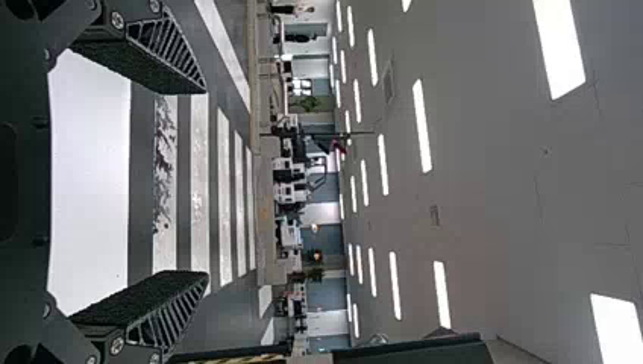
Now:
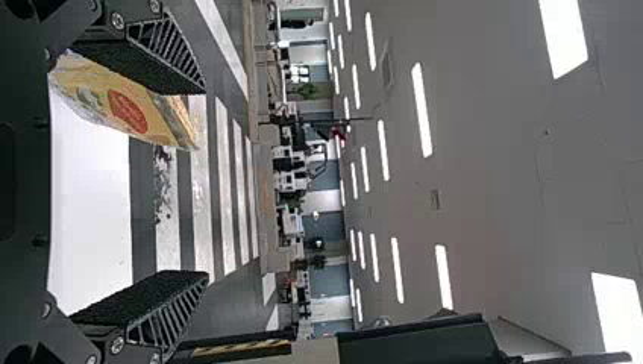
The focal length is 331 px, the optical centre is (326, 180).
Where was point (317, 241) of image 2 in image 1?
[315, 254]
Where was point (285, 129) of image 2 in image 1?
[286, 141]
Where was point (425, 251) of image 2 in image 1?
[423, 267]
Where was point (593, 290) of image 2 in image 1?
[592, 312]
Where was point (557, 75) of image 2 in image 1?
[555, 96]
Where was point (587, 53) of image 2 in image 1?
[585, 77]
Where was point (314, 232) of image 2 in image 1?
[313, 245]
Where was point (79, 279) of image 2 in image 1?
[75, 293]
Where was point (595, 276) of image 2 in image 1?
[594, 298]
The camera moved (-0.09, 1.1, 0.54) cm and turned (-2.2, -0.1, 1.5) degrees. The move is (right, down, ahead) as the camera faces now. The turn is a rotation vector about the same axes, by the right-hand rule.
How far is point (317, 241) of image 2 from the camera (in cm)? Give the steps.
Same point in image 1: (315, 254)
Lens distortion: small
Corrected for the turn = (315, 254) rotated by (2.2, 0.1, -1.5) degrees = (317, 241)
Shift in x = 317 - 317 = 0 px, too small to triangulate
Estimated depth ≈ 1263.9 cm
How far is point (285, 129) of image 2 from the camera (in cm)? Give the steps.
Same point in image 1: (286, 141)
Lens distortion: small
Corrected for the turn = (286, 141) rotated by (2.2, 0.1, -1.5) degrees = (285, 129)
Shift in x = 285 - 285 = 0 px, too small to triangulate
Estimated depth ≈ 942.6 cm
